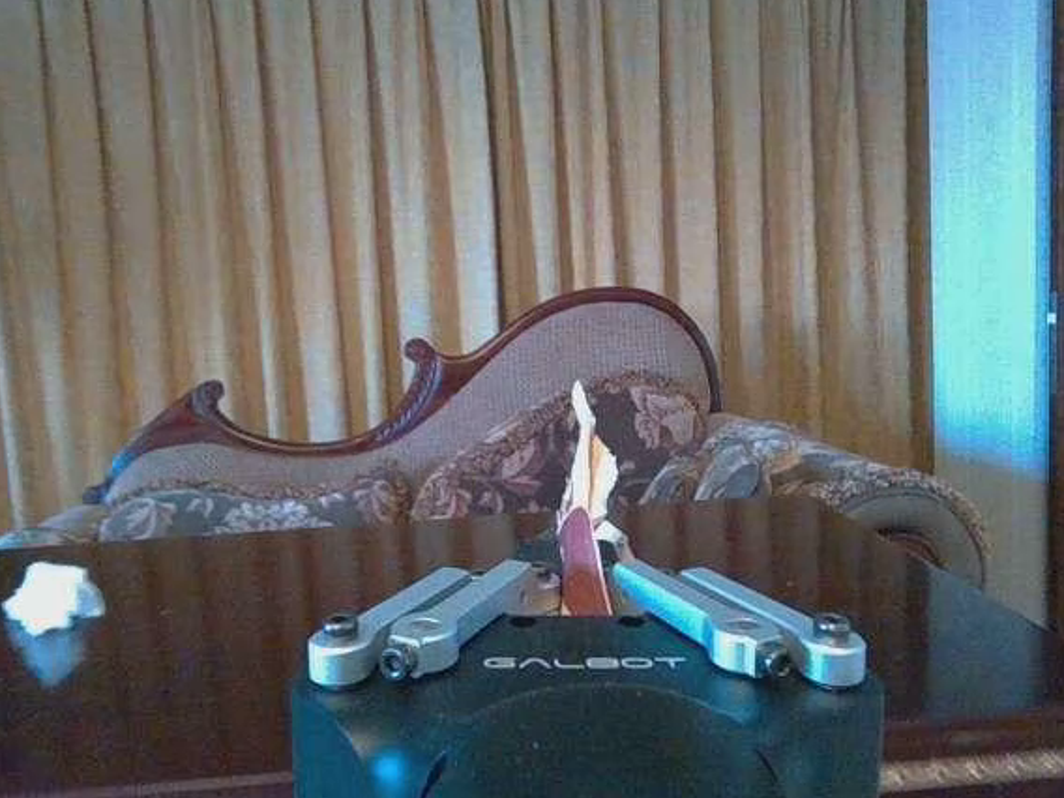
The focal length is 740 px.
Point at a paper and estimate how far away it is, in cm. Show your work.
Pixel: (55, 594)
Edge pixels: (4, 612), (88, 581)
Apparent span = √((88 − 4)² + (612 − 581)²) = 90 px
True span ≈ 7.1 cm
Depth = focal length × true span / apparent span = 740 × 7.1 / 90 = 58.4 cm
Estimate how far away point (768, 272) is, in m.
2.607
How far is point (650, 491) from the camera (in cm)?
153.0
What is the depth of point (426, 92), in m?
2.432
